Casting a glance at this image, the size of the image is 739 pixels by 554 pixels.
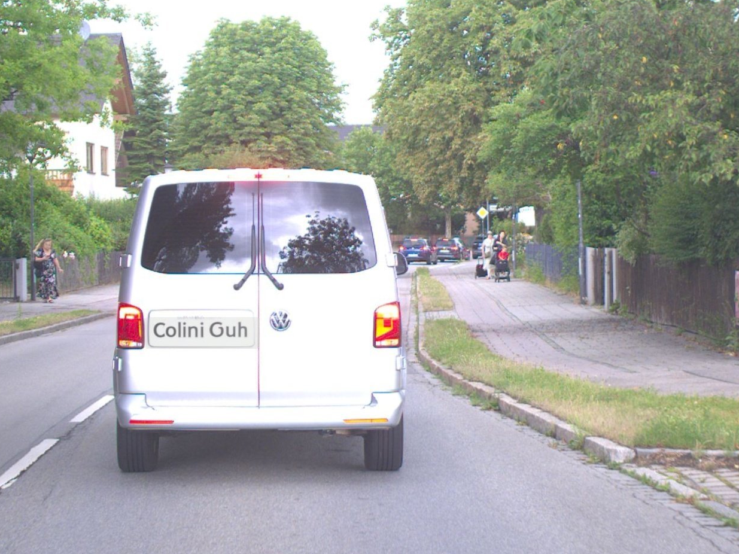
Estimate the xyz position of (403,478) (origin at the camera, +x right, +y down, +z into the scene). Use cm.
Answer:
(21, 125, 1283)

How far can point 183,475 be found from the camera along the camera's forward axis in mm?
13486

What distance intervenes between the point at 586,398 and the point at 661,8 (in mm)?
5509

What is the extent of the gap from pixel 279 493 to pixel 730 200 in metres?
12.9

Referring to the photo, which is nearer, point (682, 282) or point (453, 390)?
point (453, 390)

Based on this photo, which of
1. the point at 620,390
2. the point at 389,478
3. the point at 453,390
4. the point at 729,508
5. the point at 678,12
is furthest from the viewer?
the point at 678,12

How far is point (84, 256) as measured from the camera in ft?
187

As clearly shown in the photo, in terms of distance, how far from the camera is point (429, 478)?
42.8 ft

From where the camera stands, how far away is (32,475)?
13703 mm

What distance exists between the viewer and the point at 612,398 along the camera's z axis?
1746 cm

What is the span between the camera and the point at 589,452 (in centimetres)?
1485

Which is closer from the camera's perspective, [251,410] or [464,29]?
[251,410]

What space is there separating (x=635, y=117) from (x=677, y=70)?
864 mm

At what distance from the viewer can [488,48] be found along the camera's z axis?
236 feet

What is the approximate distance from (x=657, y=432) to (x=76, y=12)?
29.6m

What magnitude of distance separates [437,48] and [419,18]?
5258 mm

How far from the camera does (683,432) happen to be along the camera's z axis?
13.9m

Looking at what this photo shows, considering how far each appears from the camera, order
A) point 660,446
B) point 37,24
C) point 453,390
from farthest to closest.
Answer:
point 37,24, point 453,390, point 660,446

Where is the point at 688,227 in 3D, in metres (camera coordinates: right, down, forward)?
(4.04, -0.62, 26.04)

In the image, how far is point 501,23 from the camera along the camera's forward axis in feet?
234

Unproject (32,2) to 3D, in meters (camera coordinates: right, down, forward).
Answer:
(-6.48, -5.24, 39.30)

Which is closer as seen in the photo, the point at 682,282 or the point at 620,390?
the point at 620,390

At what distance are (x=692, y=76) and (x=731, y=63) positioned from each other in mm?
548
